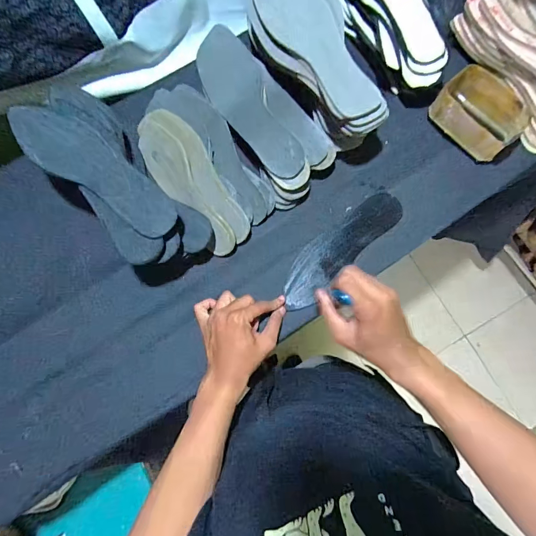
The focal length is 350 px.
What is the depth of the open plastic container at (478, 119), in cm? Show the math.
Edge pixels: (449, 80), (512, 143)
Real size ≈ 13.5 cm
Size in pixels = √((512 - 449)² + (143 - 80)²) = 89 px
Depth = focal length · real size / size in pixels = 350 · 13.5 / 89 = 53.1 cm
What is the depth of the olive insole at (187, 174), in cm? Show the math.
Edge pixels: (148, 112), (232, 250)
Real size ≈ 24.2 cm
Size in pixels = √((232 - 148)² + (250 - 112)²) = 162 px
Depth = focal length · real size / size in pixels = 350 · 24.2 / 162 = 52.3 cm
